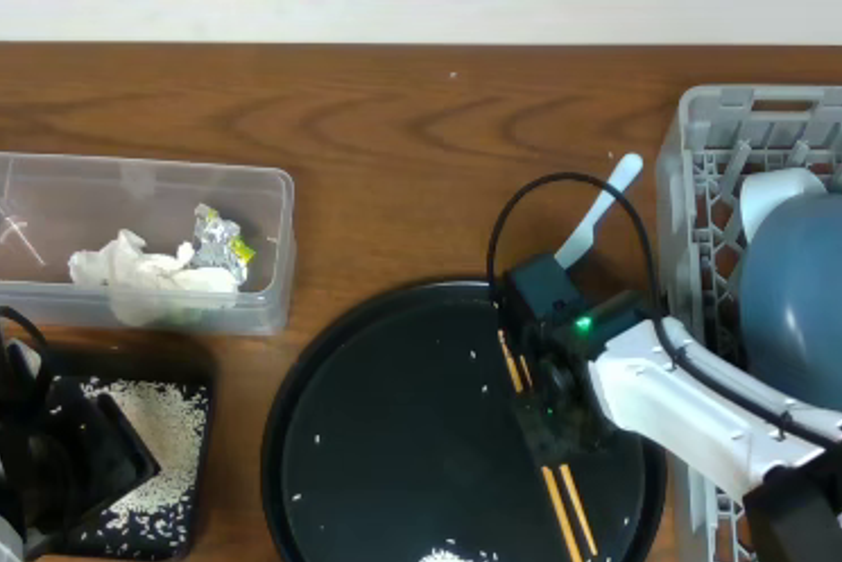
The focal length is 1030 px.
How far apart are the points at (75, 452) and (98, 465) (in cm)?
1.7
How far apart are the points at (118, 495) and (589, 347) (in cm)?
32.0
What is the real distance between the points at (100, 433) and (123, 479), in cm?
3.3
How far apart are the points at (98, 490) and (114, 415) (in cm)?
5.6
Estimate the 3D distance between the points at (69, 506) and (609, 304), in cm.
37.2
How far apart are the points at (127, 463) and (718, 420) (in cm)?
37.1
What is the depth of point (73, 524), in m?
0.676
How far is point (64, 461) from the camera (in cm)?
63.5
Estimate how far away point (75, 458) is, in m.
0.654
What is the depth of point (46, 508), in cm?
61.8
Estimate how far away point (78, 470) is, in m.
0.651
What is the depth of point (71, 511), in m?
0.662
